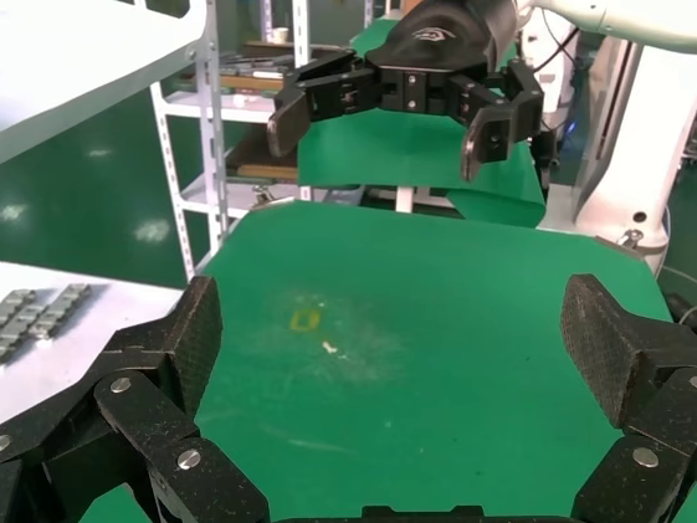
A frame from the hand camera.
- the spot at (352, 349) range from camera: 0.601m
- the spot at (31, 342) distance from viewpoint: 0.733m
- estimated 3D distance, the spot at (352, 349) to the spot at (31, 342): 0.454m
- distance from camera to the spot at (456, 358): 0.597m
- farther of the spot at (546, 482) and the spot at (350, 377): The spot at (350, 377)
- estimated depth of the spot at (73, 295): 0.804m
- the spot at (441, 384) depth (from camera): 0.563m
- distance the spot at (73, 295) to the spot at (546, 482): 0.685m
